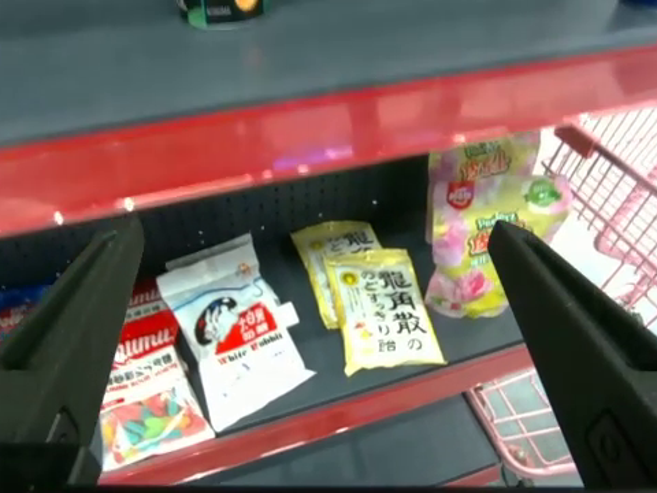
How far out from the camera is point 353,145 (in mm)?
255

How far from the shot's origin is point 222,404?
20.54 inches

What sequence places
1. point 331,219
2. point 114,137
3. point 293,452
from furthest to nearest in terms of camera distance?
point 293,452, point 331,219, point 114,137

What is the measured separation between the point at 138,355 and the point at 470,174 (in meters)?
0.514

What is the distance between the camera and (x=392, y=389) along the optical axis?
574mm

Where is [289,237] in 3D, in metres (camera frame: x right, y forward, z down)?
(-0.064, 0.724, -0.014)

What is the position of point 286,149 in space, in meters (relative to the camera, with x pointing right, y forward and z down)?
(-0.023, 0.242, -0.052)

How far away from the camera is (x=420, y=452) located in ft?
2.924

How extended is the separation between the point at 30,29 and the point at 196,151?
19.5cm

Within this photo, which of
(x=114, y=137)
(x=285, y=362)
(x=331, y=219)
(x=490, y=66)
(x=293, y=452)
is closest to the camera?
(x=114, y=137)

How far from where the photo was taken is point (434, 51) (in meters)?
0.274

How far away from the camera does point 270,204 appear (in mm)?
670

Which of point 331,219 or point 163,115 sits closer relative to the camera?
point 163,115

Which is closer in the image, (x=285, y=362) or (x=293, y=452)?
(x=285, y=362)

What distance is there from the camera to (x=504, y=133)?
0.286 m

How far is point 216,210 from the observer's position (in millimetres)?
637

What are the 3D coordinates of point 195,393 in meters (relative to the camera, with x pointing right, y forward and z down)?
(-0.161, 0.526, 0.177)

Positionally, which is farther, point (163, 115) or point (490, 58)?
point (490, 58)

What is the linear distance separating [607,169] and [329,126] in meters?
0.498

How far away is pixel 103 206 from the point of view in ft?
0.717

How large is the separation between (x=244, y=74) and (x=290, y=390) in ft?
1.338

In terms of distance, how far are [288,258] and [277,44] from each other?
1.458 ft

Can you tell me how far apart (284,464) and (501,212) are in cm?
61.6
